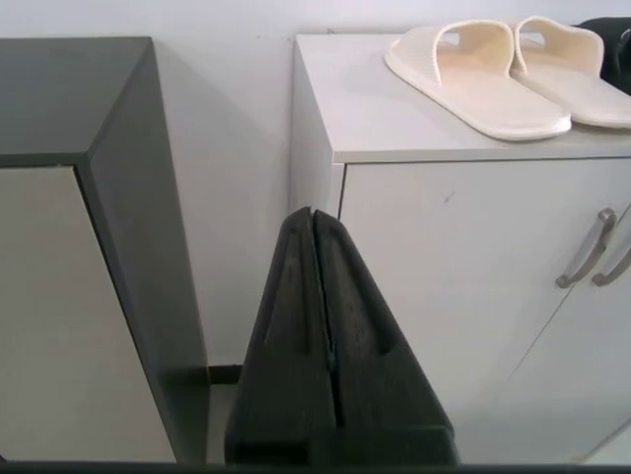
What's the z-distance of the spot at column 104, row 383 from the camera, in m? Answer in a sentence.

Seen from the camera, the spot at column 104, row 383 lies at a depth of 0.442 m.

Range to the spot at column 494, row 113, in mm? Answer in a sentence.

The camera is separated from the spot at column 494, row 113 by 314 mm.

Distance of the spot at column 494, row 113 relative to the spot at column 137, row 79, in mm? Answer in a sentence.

Going straight from the spot at column 137, row 79 to the spot at column 494, row 113 covers 311 mm.

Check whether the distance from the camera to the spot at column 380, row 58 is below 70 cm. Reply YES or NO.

YES.

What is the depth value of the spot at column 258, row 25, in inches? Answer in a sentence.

The spot at column 258, row 25 appears at a camera distance of 18.3 in.

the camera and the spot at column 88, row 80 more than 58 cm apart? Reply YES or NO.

NO.

